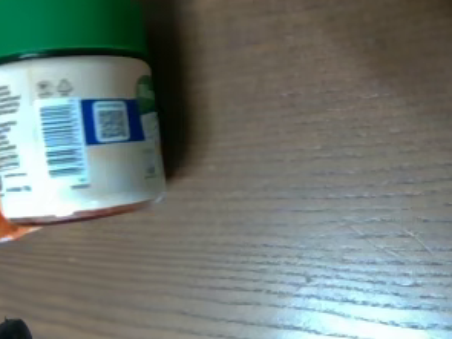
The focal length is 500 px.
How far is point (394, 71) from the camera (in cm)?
19.3
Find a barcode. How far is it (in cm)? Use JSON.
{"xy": [60, 121], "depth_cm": 17.7}
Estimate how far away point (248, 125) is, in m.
0.22
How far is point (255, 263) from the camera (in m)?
0.22
